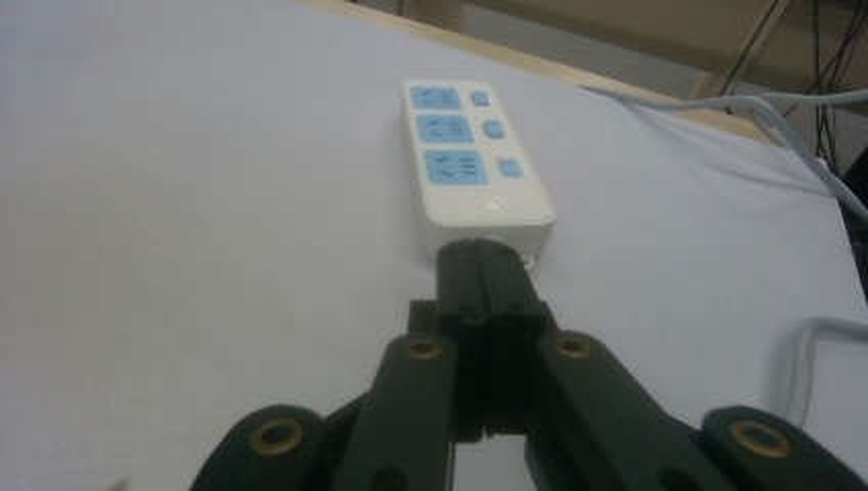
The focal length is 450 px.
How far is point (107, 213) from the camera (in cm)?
24.4
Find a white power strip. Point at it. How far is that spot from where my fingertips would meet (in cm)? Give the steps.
Where the fingertips would meet: pixel (468, 279), depth ≈ 11.2 cm
White power strip: pixel (478, 187), depth ≈ 24.7 cm
Ahead = object depth − fingertip depth = 24.7 − 11.2 = 13.5 cm
Right of the fingertips ≈ 1.6 cm
Down from the fingertips ≈ -4.1 cm
Total distance = √(ahead² + right² + down²) = √(13.5² + 1.6² + (-4.1)²) = 14.2 cm
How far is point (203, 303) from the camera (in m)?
0.209
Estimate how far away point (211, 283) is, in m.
0.218
